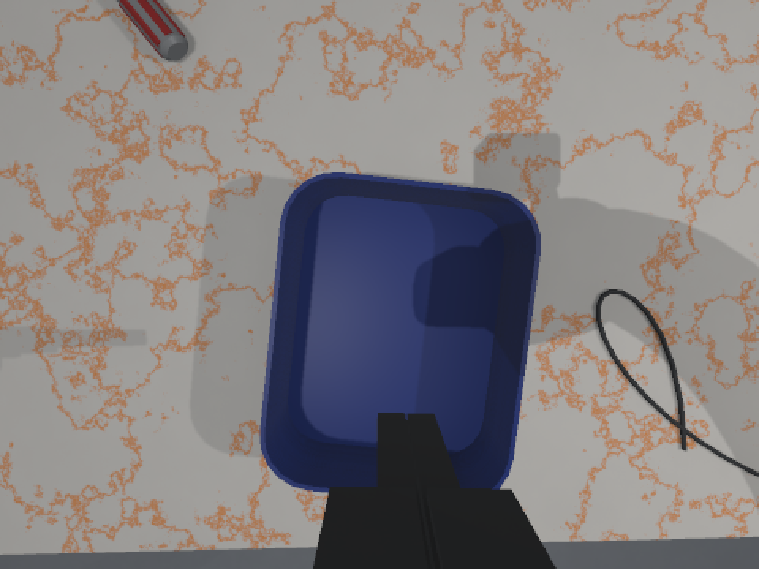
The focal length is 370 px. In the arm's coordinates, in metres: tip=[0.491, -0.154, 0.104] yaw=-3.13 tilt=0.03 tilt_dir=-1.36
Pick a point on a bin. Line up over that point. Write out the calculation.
Bin: at (397, 326)
Going straight down, the gripper lands at: (392, 339)
Error right in the image ≈ 0.004 m
Error up in the image ≈ 0.010 m
Image right, in the arm's axes = (cos(yaw), sin(yaw)) = (cos(-3.13), sin(-3.13)) = (-1.000, -0.012)
Image up, in the arm's axes = (-sin(yaw), cos(yaw)) = (0.012, -1.000)
Move = error right · image right + error up · image up = 0.004 · (-1.000, -0.012) + 0.010 · (0.012, -1.000) = (-0.004, -0.010) m
Goal = tip + move = (0.491, -0.154) + (-0.004, -0.010) = (0.487, -0.164) m
Distance to move = √((-0.004)² + (-0.010)²) = 0.011 m
Already lined up (within 0.02 m)? 0.011 < 0.02, so yes
